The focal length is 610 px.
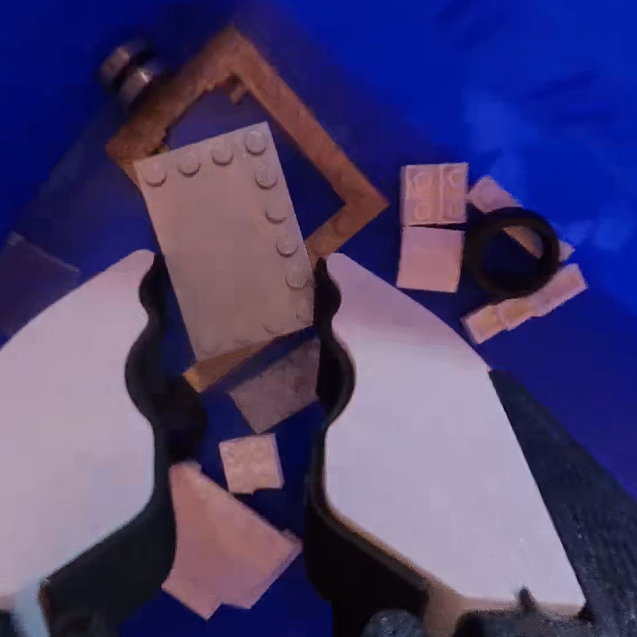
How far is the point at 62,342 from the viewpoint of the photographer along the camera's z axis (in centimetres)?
9.4

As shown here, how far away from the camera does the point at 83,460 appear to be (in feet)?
0.245

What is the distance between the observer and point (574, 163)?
0.434 feet

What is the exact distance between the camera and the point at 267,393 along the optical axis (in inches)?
7.08

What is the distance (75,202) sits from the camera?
0.167 metres

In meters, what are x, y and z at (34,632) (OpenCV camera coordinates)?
(-0.030, 0.033, 0.061)

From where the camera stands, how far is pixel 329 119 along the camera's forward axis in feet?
0.550

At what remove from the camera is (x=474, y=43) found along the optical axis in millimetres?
116

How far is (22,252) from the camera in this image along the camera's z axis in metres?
0.168

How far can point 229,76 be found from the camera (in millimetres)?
161
